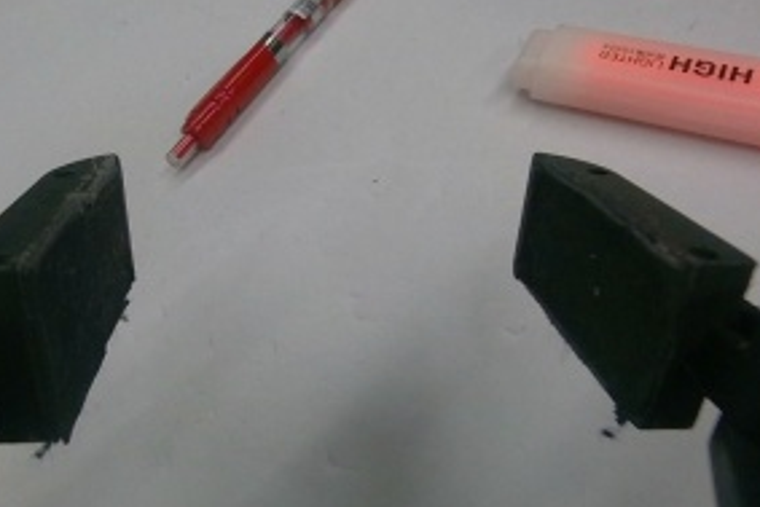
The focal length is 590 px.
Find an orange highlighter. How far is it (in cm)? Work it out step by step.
Pixel: (699, 92)
Endpoints: (685, 130), (702, 49)
Size in the image = √((702 − 685)² + (130 − 49)²) = 83 px
True size ≈ 2.3 cm
Distance = focal length × true size ÷ size in the image = 590 × 2.3 ÷ 83 = 16.3 cm
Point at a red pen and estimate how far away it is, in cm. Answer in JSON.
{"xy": [280, 38], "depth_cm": 21.1}
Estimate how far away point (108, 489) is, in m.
0.13
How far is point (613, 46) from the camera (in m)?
0.17
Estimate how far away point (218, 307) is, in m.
0.16
